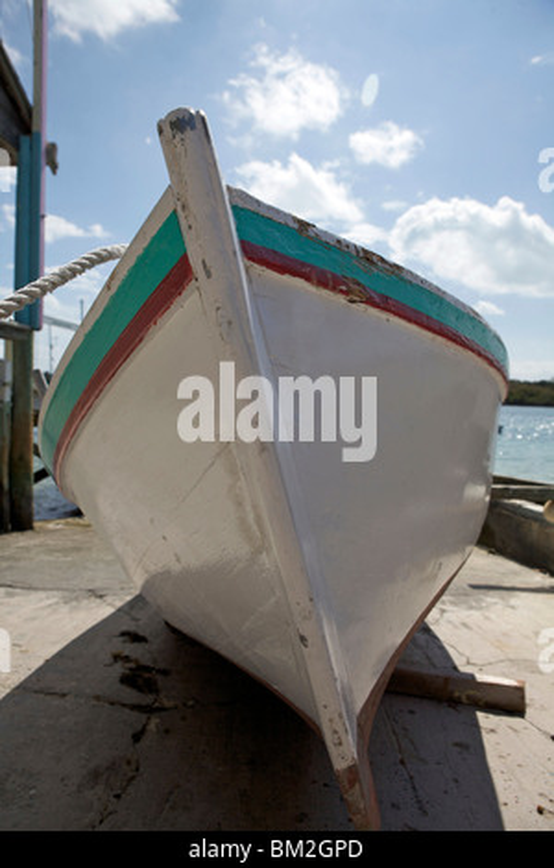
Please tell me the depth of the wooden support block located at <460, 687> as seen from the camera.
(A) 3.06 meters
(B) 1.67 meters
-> (B) 1.67 meters
